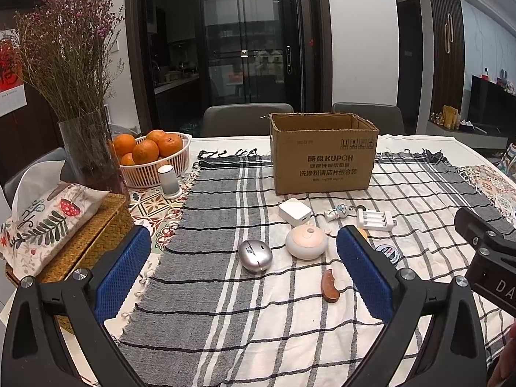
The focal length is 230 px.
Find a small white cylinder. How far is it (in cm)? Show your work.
Pixel: (169, 181)
Endpoints: (165, 165), (173, 199)
Size in pixels = √((173 − 165)² + (199 − 165)²) = 35 px
Real size ≈ 8.5 cm
Distance from the camera = focal length × real size / size in pixels = 230 × 8.5 / 35 = 55.9 cm
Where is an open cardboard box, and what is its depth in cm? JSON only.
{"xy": [323, 152], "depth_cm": 44.7}
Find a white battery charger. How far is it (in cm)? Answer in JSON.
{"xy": [374, 218], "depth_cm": 38.8}
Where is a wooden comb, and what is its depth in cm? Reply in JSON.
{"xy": [330, 284], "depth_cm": 27.5}
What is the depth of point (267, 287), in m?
0.29
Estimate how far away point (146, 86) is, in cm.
174.5
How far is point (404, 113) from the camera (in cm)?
276.0
